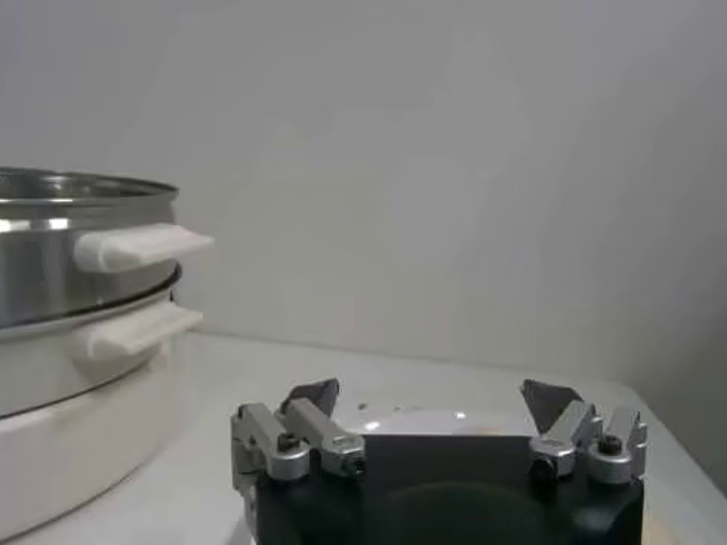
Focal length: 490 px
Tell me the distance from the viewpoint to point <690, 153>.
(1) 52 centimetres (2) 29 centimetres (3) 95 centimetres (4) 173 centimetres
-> (1) 52 centimetres
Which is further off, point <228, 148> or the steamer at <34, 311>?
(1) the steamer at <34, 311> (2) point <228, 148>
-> (2) point <228, 148>
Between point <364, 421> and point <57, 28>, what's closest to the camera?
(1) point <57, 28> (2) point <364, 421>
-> (2) point <364, 421>
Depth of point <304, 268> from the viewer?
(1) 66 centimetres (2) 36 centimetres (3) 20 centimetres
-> (1) 66 centimetres
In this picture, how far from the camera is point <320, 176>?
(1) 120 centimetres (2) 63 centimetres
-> (2) 63 centimetres
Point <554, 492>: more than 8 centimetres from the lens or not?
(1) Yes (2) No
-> (1) Yes
